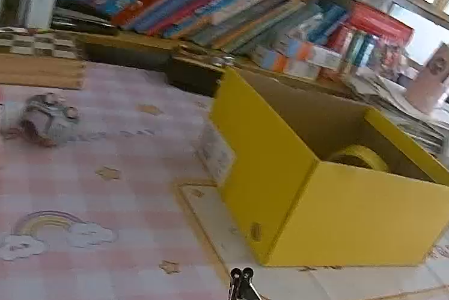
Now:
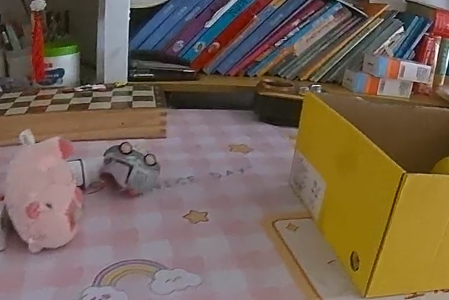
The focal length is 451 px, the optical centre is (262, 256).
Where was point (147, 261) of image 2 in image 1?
[64, 213]
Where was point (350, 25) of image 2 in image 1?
[272, 4]
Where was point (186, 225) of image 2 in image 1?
[99, 180]
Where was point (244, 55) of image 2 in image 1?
[163, 17]
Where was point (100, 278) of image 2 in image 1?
[19, 227]
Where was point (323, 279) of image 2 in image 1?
[226, 245]
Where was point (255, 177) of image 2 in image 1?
[164, 140]
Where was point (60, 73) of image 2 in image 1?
out of view
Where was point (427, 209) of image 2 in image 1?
[331, 194]
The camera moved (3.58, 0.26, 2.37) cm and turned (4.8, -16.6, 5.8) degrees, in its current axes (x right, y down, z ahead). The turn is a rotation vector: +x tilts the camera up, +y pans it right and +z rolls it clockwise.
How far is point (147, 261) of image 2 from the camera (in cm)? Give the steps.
Same point in image 1: (64, 213)
Lens distortion: too large to triangulate
Depth by eye ≈ 37.9 cm
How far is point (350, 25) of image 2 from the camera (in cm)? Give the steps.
Same point in image 1: (272, 4)
Lens distortion: too large to triangulate
Depth by eye ≈ 81.1 cm
